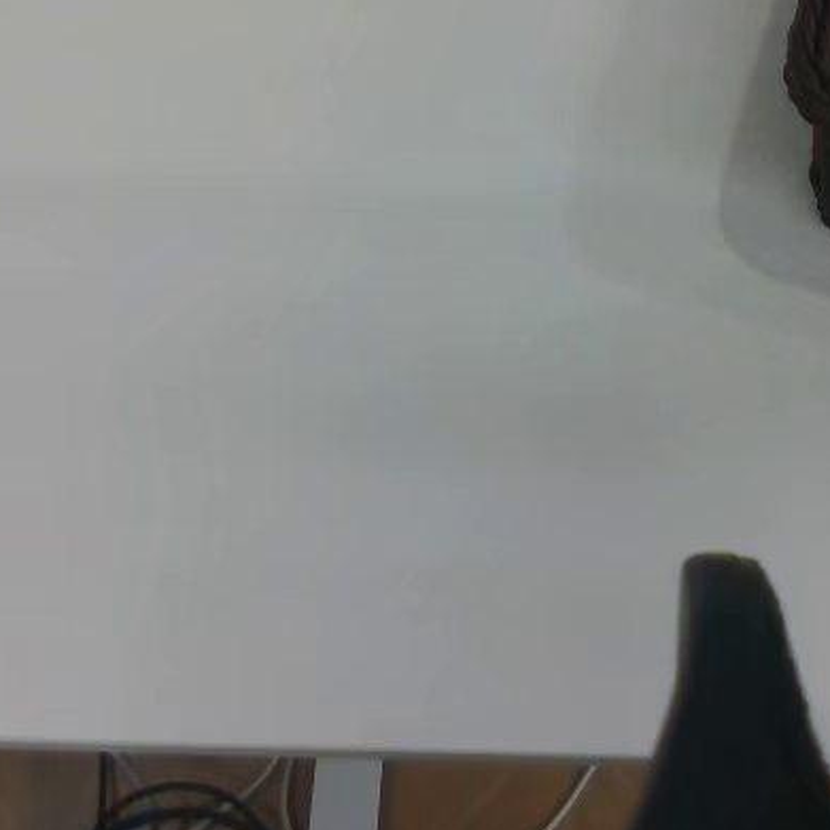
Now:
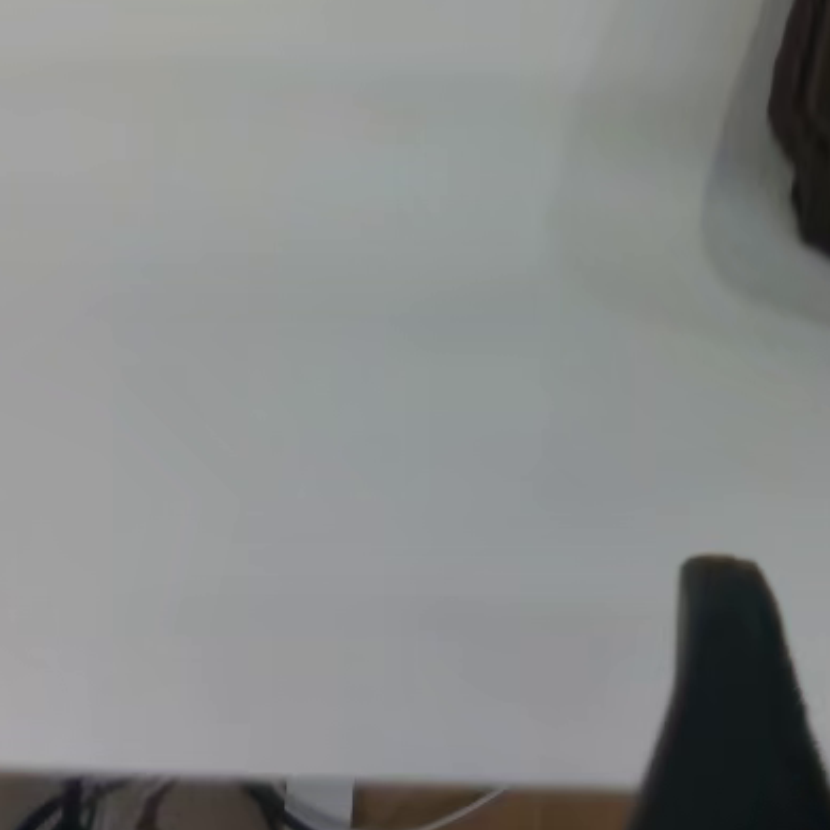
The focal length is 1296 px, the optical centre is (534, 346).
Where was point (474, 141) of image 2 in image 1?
[488, 127]
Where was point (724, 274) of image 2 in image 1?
[741, 254]
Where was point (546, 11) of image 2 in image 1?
[559, 6]
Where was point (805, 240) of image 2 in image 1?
[823, 222]
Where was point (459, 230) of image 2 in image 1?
[473, 212]
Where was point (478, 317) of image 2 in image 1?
[492, 295]
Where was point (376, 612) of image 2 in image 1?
[387, 586]
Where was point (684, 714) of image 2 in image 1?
on the gripper
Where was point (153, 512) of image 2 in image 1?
[161, 486]
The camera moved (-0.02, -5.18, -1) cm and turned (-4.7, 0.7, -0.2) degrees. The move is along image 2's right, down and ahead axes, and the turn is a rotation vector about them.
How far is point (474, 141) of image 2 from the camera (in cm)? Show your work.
In image 1: (488, 127)
Lens distortion: small
Without the rotation = (488, 127) rotated by (4.7, -0.7, 0.2) degrees = (472, 16)
Shift in y = 16 - 141 = -125 px
Pixels from centre = 16 - 346 = -330 px
Depth = (focal length * move down - pixels from centre * move ahead) / shift = (1296 * (-5.18) - (-330) * (-1)) / (-125) = (-6713.28 - 330) / (-125) = -7043.28 / (-125) = 56.3 cm
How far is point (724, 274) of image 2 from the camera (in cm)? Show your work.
In image 1: (741, 254)
Lens distortion: small
Without the rotation = (741, 254) rotated by (4.7, -0.7, 0.2) degrees = (727, 147)
Shift in y = 147 - 274 = -127 px
Pixels from centre = 147 - 346 = -199 px
Depth = (focal length * move down - pixels from centre * move ahead) / shift = (1296 * (-5.18) - (-199) * (-1)) / (-127) = (-6713.28 - 199) / (-127) = -6912.28 / (-127) = 54.4 cm
